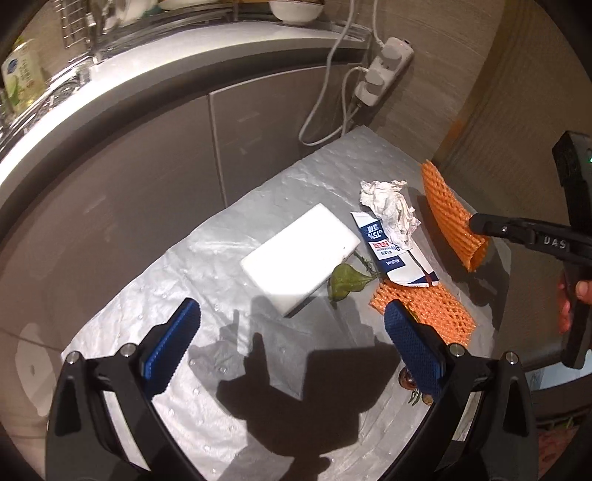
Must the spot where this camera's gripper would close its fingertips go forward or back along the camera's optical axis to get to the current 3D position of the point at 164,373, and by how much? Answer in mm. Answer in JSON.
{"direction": "back", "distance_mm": 65}

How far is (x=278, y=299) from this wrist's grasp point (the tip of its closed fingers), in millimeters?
53

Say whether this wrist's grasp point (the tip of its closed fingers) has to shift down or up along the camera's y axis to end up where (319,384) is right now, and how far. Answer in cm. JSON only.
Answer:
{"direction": "down", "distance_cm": 8.6}

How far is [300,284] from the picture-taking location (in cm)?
18.7

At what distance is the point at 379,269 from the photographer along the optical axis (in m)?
0.222

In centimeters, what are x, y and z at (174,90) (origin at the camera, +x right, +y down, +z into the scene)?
(-12.0, -15.3, 17.0)

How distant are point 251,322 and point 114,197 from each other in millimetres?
203

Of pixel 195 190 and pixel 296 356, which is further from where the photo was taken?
pixel 195 190

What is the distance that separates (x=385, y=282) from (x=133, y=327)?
0.817 feet

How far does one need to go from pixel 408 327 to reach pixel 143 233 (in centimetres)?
31.9

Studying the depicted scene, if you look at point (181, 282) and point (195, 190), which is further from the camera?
point (195, 190)

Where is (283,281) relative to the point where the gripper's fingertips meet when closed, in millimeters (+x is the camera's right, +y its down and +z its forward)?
(-7, -1, 57)

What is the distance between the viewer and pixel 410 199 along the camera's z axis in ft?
0.933

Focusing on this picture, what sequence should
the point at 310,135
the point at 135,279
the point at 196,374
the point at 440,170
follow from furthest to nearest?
1. the point at 310,135
2. the point at 440,170
3. the point at 135,279
4. the point at 196,374

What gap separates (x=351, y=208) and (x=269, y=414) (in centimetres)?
23.2

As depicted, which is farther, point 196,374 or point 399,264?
point 399,264

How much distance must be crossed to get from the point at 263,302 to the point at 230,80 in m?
0.249

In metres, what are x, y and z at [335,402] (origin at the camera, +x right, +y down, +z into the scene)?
(0.037, 0.137, 0.156)

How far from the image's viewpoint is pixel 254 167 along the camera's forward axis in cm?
36.7

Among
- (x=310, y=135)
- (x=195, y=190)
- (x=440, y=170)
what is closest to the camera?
(x=195, y=190)

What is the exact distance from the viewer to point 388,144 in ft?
1.141

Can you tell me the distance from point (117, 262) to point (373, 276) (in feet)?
1.087

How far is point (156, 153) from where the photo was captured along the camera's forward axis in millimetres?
208

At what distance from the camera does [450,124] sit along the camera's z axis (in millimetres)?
305

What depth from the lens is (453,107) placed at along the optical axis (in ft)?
0.916

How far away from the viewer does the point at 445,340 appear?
0.568ft

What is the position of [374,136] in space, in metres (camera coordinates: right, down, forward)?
(0.147, -0.186, 0.355)
